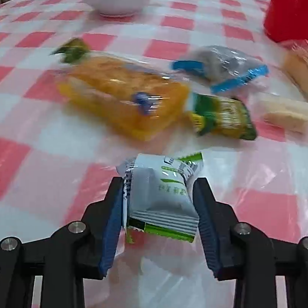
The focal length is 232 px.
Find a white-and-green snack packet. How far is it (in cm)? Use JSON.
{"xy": [162, 199], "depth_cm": 10.1}
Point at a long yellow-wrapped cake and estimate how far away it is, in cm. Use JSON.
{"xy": [125, 97], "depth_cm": 16.4}
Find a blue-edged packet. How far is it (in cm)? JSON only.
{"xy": [223, 69], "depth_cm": 22.5}
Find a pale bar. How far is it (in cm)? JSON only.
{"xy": [287, 112], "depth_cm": 19.8}
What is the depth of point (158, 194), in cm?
10.2
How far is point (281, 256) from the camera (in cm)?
6.1
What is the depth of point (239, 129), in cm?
17.9
